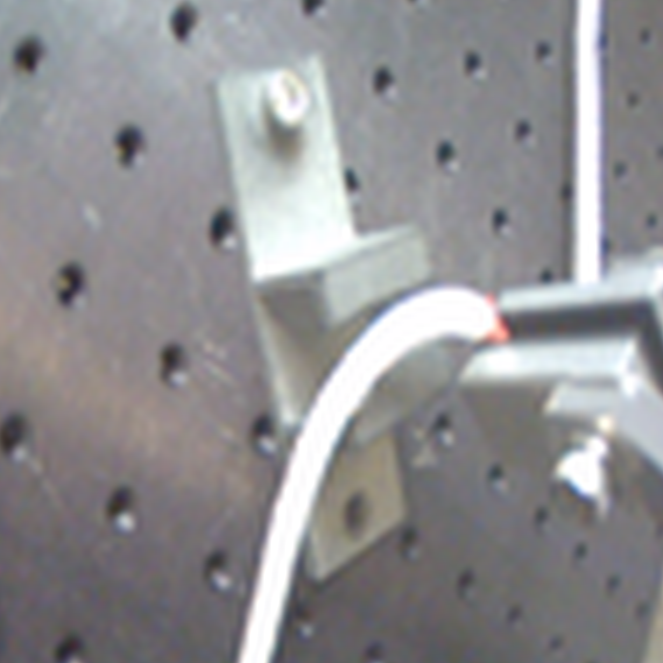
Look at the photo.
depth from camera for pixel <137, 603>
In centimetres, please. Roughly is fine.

Pixel <137, 603> sits about 14 centimetres away.

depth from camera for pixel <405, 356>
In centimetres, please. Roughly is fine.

Pixel <405, 356> sits about 15 centimetres away.

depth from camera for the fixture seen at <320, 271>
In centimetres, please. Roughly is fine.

The fixture seen at <320, 271> sits about 14 centimetres away.

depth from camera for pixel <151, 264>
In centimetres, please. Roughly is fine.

Pixel <151, 264> sits about 15 centimetres away.

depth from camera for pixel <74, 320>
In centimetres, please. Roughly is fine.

Pixel <74, 320> sits about 14 centimetres away.

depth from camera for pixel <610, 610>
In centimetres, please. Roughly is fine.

Pixel <610, 610> sits about 24 centimetres away.

